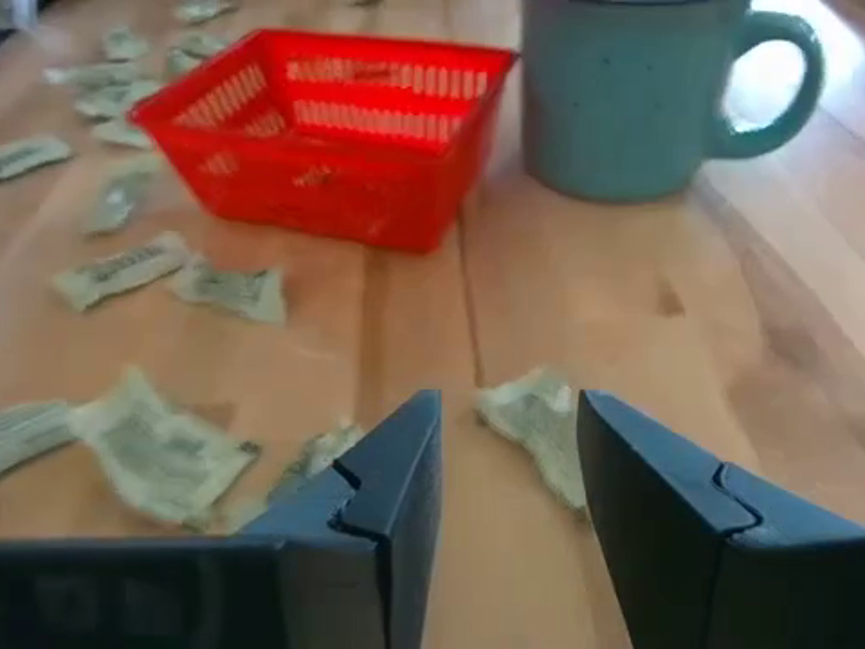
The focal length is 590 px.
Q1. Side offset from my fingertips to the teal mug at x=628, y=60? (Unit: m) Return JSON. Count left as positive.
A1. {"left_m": -0.054}

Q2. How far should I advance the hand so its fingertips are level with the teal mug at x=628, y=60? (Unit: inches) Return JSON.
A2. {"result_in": 6.5}

